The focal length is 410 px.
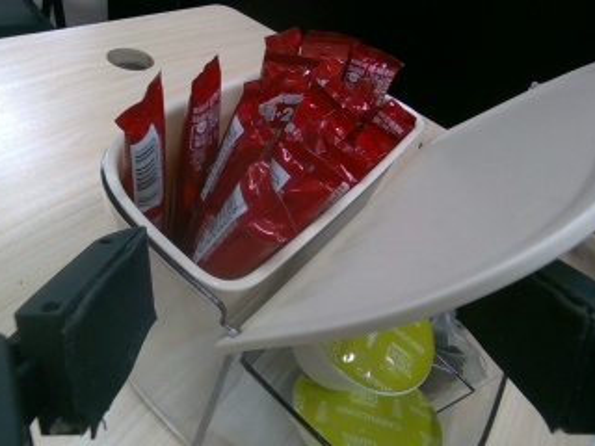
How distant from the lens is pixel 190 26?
52.3cm

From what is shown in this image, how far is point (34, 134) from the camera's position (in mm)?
304

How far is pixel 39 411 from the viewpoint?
63mm

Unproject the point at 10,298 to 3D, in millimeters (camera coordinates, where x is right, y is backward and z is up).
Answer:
(-162, -215, -43)

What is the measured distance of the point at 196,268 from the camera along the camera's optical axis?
0.108 meters

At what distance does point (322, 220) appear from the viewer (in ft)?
0.448

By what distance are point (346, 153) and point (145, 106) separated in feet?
0.253

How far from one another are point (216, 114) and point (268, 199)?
0.049 m

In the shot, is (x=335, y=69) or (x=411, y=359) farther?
(x=335, y=69)

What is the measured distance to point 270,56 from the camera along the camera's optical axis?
169mm

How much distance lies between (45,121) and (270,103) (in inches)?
10.08

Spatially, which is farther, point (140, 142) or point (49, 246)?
point (49, 246)

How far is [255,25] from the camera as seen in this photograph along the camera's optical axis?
0.591 meters

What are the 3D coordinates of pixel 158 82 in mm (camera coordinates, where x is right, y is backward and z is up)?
(-42, -120, 43)

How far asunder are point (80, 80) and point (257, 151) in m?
0.330

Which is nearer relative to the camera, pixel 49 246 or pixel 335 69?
pixel 335 69

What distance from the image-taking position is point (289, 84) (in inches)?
6.70
